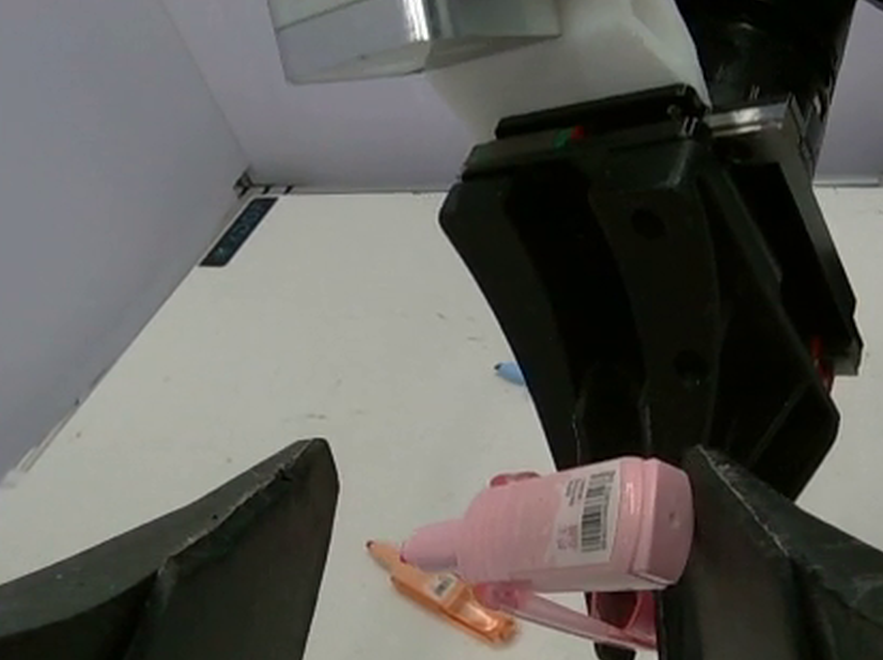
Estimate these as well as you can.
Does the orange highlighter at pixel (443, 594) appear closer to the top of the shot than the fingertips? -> No.
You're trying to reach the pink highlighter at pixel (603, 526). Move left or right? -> right
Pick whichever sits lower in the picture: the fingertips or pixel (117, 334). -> In the picture, the fingertips appear lower than pixel (117, 334).
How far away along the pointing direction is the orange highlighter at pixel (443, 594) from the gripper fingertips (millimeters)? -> Estimated 125 mm.
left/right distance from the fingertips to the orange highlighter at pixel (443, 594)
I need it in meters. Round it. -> My estimate is 0.05 m left.
